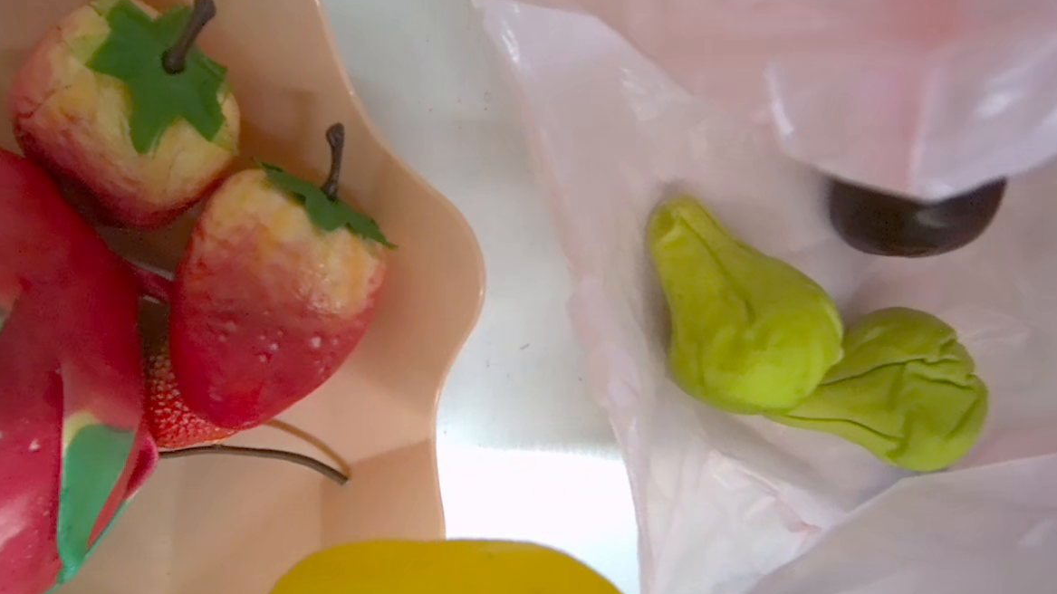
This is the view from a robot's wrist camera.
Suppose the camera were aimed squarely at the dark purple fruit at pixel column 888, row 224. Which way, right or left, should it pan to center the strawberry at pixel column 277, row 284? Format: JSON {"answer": "left"}
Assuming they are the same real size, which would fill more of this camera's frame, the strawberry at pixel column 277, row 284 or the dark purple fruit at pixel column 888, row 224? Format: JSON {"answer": "the strawberry"}
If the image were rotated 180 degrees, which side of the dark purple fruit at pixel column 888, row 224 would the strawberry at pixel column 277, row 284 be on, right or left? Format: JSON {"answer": "right"}
